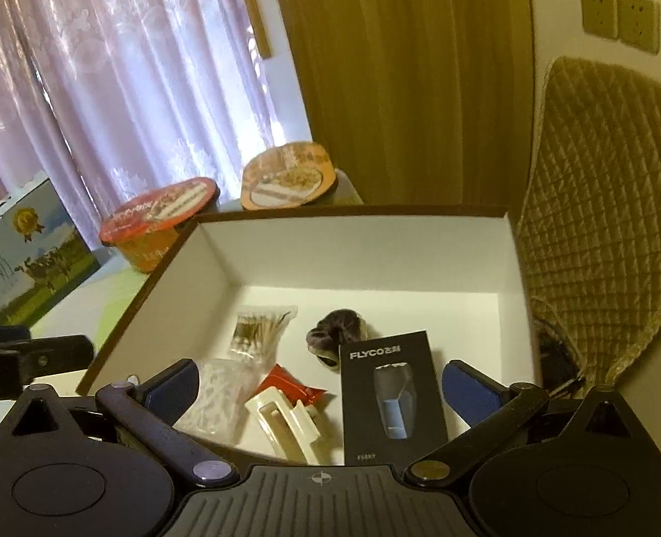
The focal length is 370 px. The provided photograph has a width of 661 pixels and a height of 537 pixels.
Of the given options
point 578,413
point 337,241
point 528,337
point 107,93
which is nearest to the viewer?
point 578,413

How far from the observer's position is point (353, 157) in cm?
66.2

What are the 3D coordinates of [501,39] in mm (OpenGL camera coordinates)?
(335, 446, -569)

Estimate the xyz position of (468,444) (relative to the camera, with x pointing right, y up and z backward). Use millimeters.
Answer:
(27, -35, -64)

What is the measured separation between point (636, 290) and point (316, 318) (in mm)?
515

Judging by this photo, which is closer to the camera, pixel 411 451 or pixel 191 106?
pixel 411 451

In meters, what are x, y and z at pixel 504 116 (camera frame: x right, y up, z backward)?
(0.371, 0.322, -0.683)

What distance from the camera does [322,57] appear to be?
0.535m

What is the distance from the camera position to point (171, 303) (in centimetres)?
36.6

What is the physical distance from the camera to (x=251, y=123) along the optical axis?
1.307 metres

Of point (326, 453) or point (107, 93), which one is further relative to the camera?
point (107, 93)

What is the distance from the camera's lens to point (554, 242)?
656mm

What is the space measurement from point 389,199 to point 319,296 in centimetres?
37.1

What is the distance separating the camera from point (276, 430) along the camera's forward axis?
0.281m

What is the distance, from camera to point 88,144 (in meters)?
1.180

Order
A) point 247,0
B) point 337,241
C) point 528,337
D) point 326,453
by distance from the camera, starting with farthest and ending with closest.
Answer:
point 247,0, point 337,241, point 326,453, point 528,337

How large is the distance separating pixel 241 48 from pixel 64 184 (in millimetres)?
885

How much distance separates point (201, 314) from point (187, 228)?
0.102 metres

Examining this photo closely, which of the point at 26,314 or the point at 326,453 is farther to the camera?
the point at 26,314

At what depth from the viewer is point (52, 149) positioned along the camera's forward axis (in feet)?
3.619

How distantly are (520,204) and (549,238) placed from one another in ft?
0.668

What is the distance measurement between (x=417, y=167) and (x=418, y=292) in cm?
38.4

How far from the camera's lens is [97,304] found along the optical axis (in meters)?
0.513
